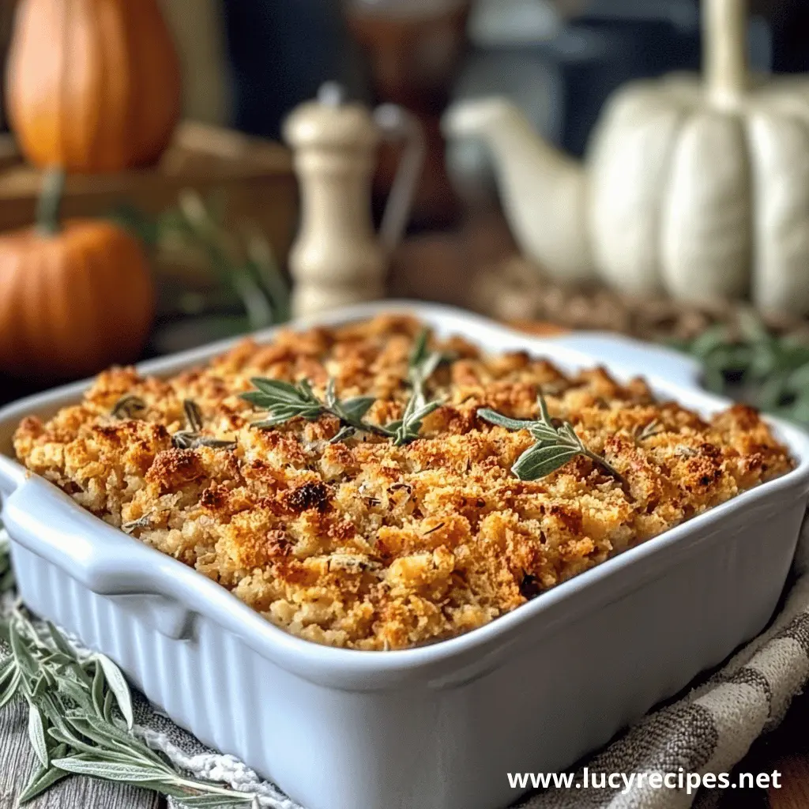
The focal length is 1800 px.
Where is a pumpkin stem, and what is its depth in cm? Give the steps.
Pixel: (50, 201)
Opposite edges: (45, 235), (55, 168)
Size in pixels = sqrt((55 - 45)**2 + (235 - 168)**2) = 68 px
Physical size ~ 3.9 cm
Depth = focal length * physical size / size in pixels = 1800 * 3.9 / 68 = 103.2 cm
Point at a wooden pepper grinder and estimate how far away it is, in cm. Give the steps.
Pixel: (345, 197)
Opposite edges: (333, 307), (355, 103)
Size in pixels = sqrt((355 - 333)**2 + (307 - 103)**2) = 205 px
Physical size ~ 12.7 cm
Depth = focal length * physical size / size in pixels = 1800 * 12.7 / 205 = 111.5 cm
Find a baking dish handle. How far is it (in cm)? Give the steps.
Pixel: (634, 356)
Opposite edges: (547, 338), (701, 374)
Size in pixels = sqrt((701 - 547)**2 + (374 - 338)**2) = 158 px
Physical size ~ 7.9 cm
Depth = focal length * physical size / size in pixels = 1800 * 7.9 / 158 = 90.0 cm
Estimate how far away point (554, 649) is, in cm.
66.7
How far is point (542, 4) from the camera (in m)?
1.449
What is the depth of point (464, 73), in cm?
144.2
